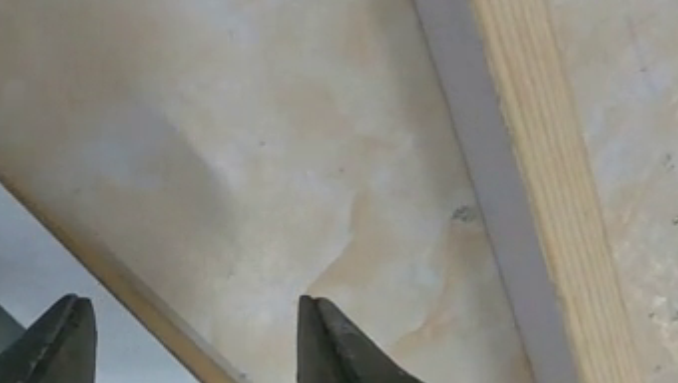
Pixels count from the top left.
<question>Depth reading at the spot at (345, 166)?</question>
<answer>17.9 centimetres</answer>
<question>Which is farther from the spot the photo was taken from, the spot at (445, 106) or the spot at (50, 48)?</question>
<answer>the spot at (445, 106)</answer>
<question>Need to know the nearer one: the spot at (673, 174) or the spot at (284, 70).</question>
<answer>the spot at (284, 70)</answer>
